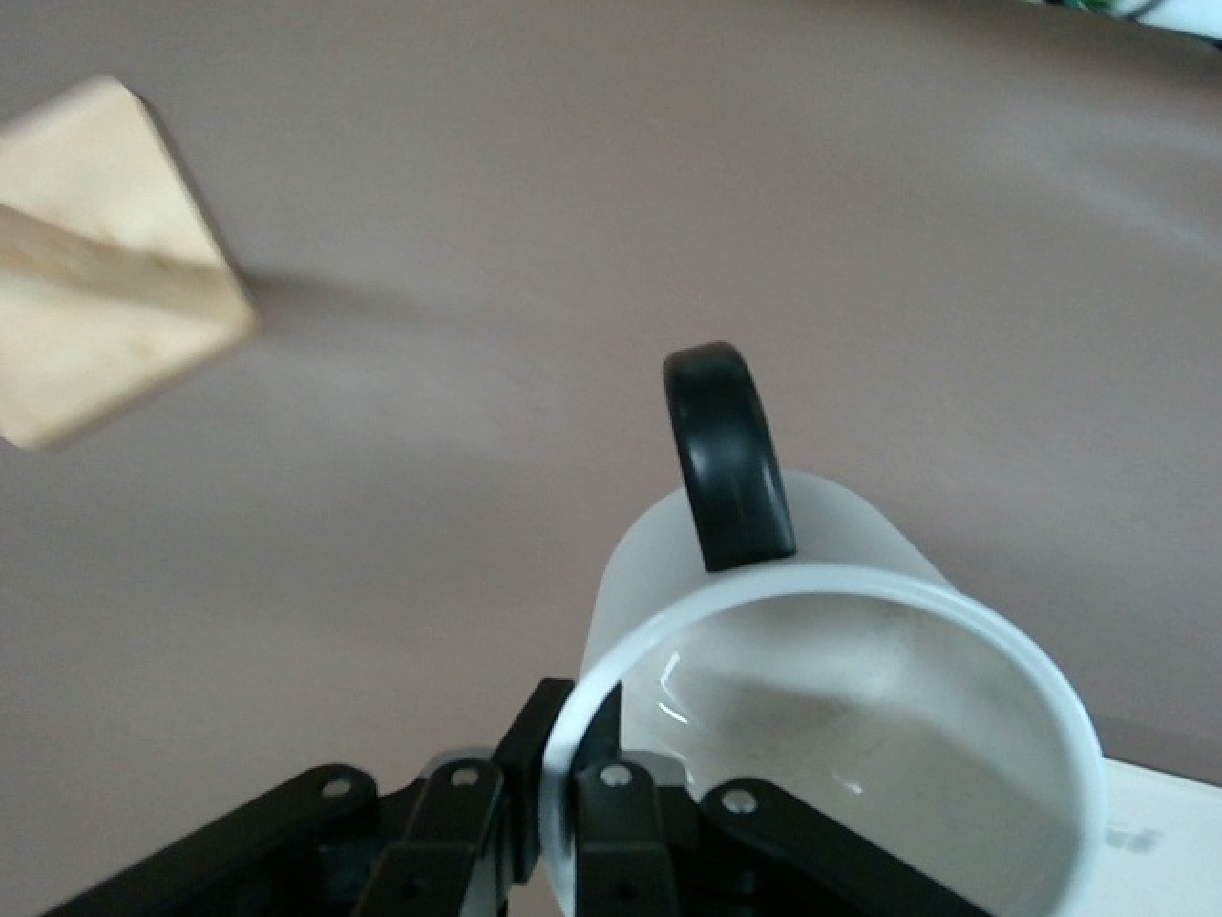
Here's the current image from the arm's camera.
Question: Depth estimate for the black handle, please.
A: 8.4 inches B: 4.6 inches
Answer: B

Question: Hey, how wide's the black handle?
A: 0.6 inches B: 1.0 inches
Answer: A

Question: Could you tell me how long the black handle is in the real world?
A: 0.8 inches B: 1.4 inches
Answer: B

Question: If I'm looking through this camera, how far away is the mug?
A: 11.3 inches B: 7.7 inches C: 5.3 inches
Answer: B

